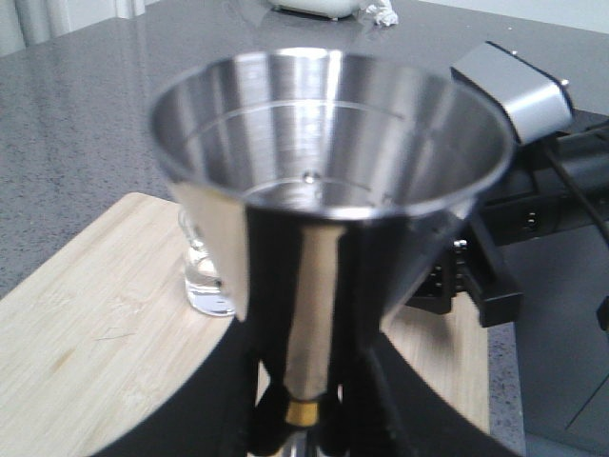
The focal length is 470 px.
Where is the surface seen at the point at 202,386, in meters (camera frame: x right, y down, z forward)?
(-0.016, 0.028, 0.074)

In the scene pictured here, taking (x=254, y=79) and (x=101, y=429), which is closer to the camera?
(x=254, y=79)

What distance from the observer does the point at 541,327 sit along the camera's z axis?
0.898 metres

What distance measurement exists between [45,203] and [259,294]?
36.7 cm

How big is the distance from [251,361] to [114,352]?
19.9cm

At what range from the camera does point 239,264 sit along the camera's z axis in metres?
0.066

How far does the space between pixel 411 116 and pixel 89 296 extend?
0.250 meters

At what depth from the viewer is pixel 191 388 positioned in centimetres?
7.3

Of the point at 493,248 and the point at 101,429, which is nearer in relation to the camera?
the point at 101,429

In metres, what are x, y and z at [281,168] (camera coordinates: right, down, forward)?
(-0.005, -0.009, 0.107)

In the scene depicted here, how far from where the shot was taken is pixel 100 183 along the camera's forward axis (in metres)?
0.408

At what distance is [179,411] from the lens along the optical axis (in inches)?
2.62

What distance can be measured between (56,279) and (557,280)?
2.649 ft

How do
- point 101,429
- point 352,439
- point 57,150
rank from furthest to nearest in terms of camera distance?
point 57,150 → point 101,429 → point 352,439

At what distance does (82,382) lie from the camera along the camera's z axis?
239 millimetres

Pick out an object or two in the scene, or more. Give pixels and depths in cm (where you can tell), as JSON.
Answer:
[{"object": "gold band", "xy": [305, 410]}, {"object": "jigger", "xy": [328, 180], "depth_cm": 10.9}]

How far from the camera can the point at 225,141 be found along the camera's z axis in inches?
3.76

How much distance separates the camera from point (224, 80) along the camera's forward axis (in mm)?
92
